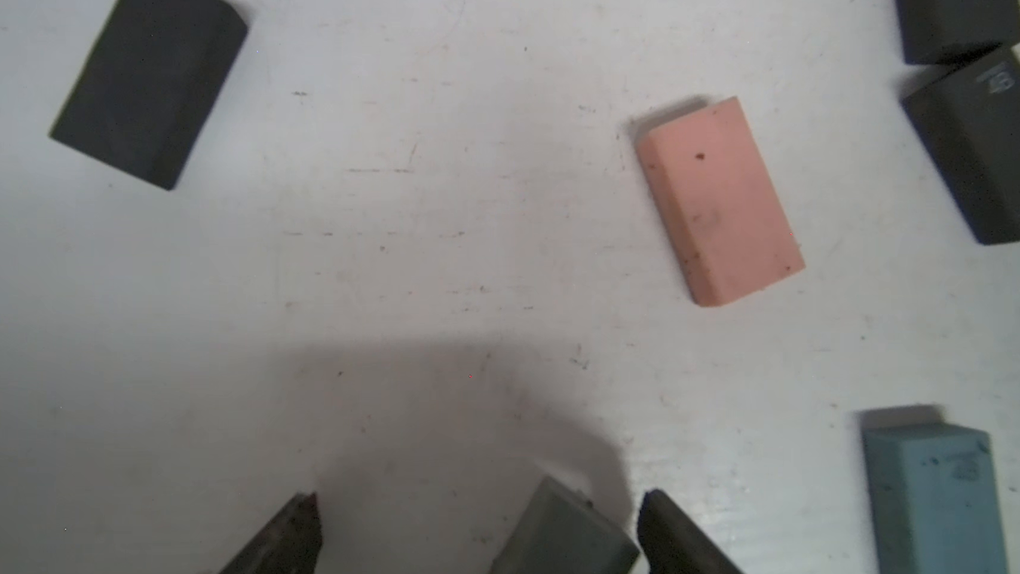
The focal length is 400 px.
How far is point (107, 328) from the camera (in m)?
0.10
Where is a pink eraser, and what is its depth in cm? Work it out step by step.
Pixel: (717, 201)
Opposite edges: (684, 116), (753, 291)
Size in the image = √((753 − 684)² + (291 − 116)²) = 188 px
True size ≈ 4.3 cm
Depth = focal length × true size / size in the image = 400 × 4.3 / 188 = 9.1 cm
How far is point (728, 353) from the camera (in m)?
0.10
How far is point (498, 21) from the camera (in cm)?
10.6
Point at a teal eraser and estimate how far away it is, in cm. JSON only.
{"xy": [558, 572], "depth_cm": 9.0}
